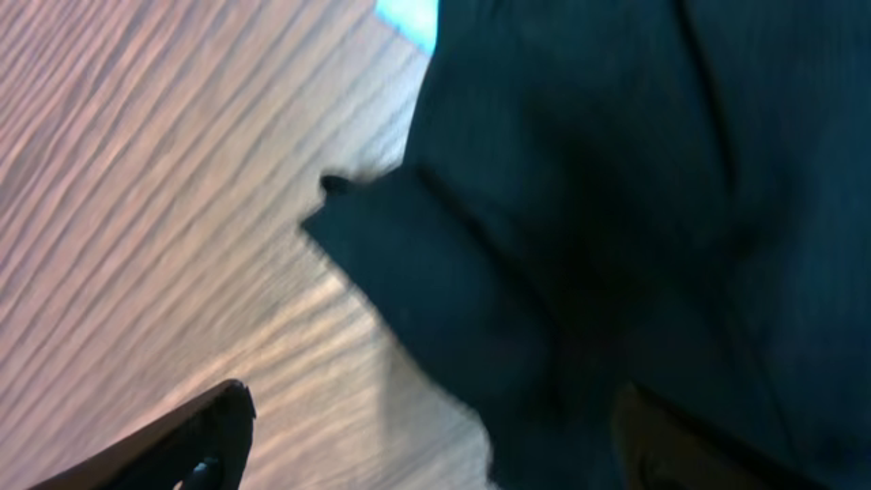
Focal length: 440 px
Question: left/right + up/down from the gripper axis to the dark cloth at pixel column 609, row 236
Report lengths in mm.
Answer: 50 right and 22 up

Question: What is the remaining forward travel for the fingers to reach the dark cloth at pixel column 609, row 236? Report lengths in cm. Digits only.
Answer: 4.2

